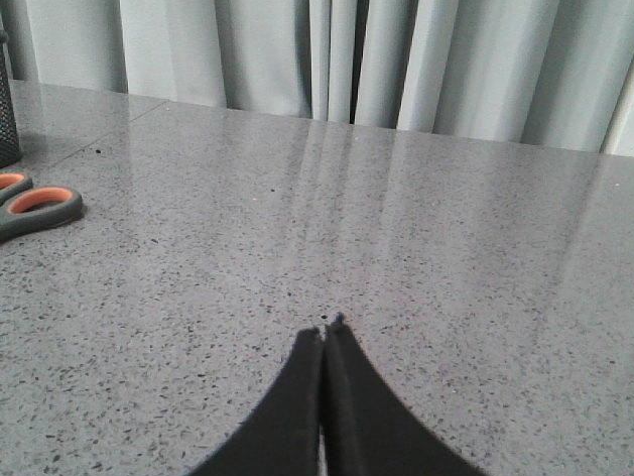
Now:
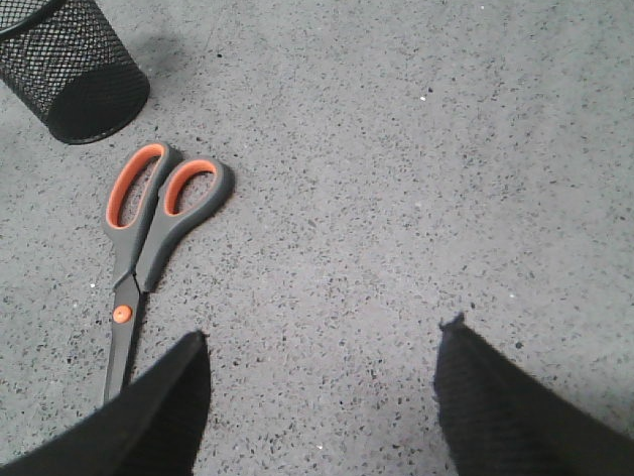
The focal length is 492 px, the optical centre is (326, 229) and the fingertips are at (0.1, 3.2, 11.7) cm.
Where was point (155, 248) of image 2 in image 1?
out of view
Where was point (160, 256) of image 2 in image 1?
out of view
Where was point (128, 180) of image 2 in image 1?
out of view
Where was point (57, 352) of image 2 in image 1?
out of view
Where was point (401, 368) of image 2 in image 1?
[218, 326]
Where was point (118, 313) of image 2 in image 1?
out of view
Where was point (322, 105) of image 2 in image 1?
[182, 185]
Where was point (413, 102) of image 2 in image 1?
[258, 193]
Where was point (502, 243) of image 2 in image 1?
[317, 264]
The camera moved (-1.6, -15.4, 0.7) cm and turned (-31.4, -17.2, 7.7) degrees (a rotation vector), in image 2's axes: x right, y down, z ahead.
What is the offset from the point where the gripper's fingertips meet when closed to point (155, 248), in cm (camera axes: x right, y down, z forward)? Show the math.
Match in image 1: out of view, so can't triangulate
Estimated depth ≈ 29.0 cm
Right of the camera = (x − centre x) × depth ÷ focal length = (155 − 326) × 29.0 ÷ 492 = -10.1 cm
Down from the camera = (y − centre y) × depth ÷ focal length = (248 − 229) × 29.0 ÷ 492 = 1.1 cm
Offset = (right, down, depth) − fingertips = (-10.1, 1.1, 29.0) − (0.1, 3.2, 11.7) = (-10.2, -2.1, 17.3) cm
Between the fingers? no
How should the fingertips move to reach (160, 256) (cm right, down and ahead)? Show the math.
Match in image 1: out of view, so can't triangulate
Estimated depth ≈ 28.9 cm
Right of the camera = (x − centre x) × depth ÷ focal length = (160 − 326) × 28.9 ÷ 492 = -9.8 cm
Down from the camera = (y − centre y) × depth ÷ focal length = (256 − 229) × 28.9 ÷ 492 = 1.6 cm
Offset = (right, down, depth) − fingertips = (-9.8, 1.6, 28.9) − (0.1, 3.2, 11.7) = (-9.9, -1.6, 17.2) cm
Between the fingers? no
